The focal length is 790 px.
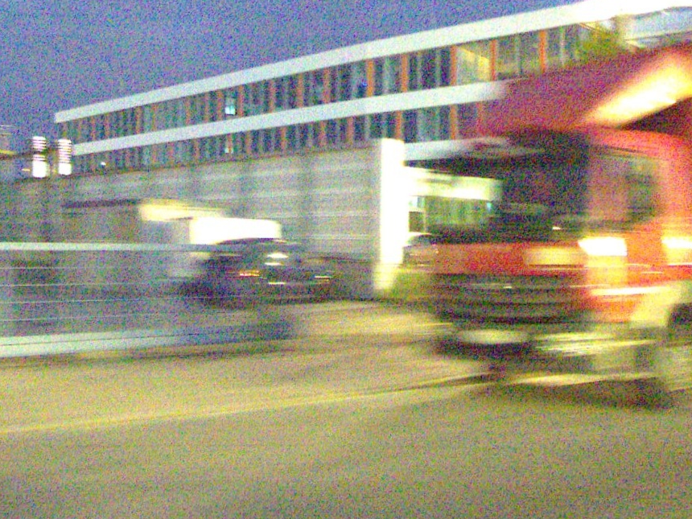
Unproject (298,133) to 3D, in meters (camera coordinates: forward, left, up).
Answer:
(63.72, 3.94, 9.78)

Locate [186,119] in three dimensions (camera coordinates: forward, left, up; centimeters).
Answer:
(7377, 1520, 1280)

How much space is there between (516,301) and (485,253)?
22.8 inches

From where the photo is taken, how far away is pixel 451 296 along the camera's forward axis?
28.4 feet

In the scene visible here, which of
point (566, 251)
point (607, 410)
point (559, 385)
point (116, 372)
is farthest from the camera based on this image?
point (559, 385)

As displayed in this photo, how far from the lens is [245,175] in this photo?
79.4 ft

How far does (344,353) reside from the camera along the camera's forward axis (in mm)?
11033

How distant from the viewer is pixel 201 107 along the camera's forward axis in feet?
235

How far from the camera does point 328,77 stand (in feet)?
203

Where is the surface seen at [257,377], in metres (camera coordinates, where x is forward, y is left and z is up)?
(9.19, 1.05, -1.32)

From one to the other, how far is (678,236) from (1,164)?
31141 millimetres

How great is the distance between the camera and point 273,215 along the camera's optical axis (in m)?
23.4

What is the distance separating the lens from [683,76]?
8.35m

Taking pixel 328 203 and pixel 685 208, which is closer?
pixel 685 208

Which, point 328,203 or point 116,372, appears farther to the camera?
point 328,203

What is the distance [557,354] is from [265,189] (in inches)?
663

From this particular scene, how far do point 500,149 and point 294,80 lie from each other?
58198mm

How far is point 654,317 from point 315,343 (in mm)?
5296

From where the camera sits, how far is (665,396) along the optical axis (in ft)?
26.7

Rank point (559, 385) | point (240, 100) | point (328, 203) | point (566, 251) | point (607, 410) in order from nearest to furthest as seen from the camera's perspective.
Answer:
point (566, 251)
point (607, 410)
point (559, 385)
point (328, 203)
point (240, 100)

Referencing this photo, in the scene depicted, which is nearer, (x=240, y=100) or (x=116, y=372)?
(x=116, y=372)

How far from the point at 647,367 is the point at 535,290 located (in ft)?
4.03

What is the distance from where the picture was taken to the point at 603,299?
7.53 metres
